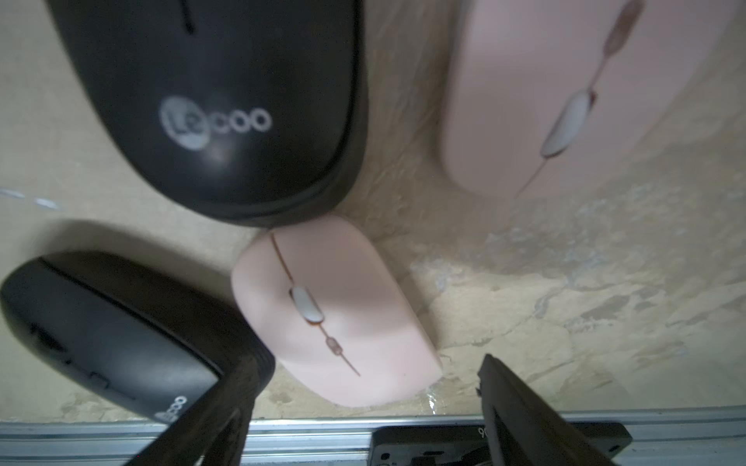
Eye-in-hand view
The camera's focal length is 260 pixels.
How far is the fingertip position from the black mouse at pixel <146, 340>?
7.9 cm

